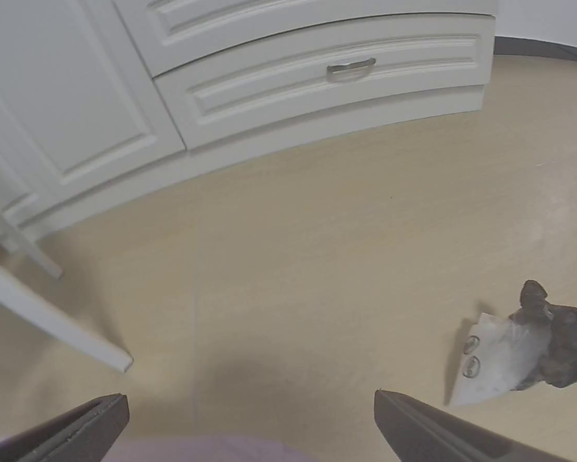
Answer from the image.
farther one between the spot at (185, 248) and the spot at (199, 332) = spot at (185, 248)
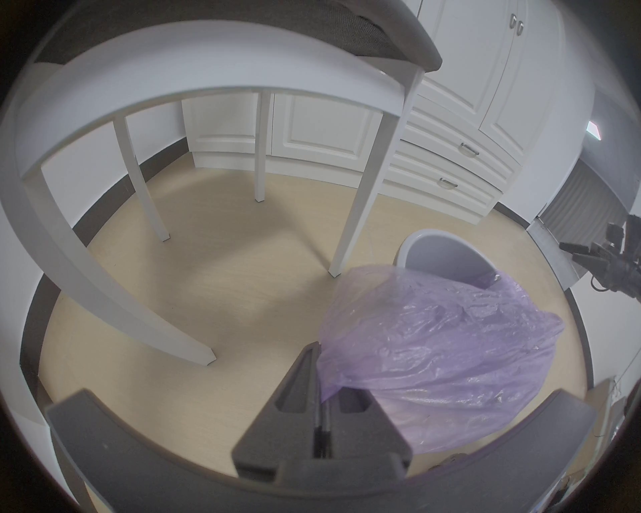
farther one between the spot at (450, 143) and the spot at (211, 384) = spot at (450, 143)
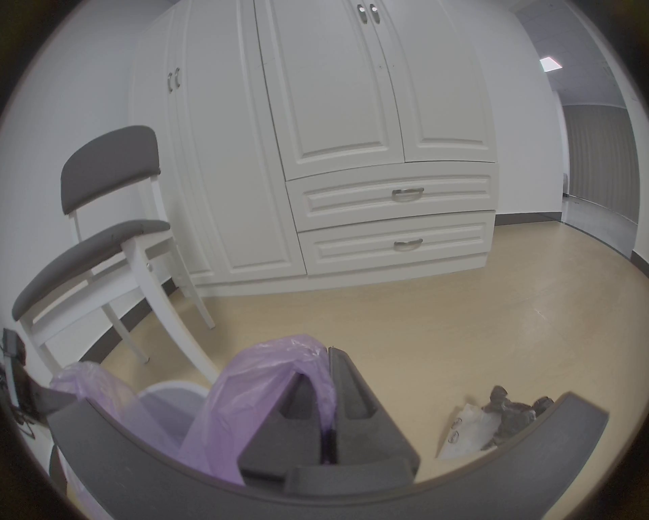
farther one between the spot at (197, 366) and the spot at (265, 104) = spot at (265, 104)
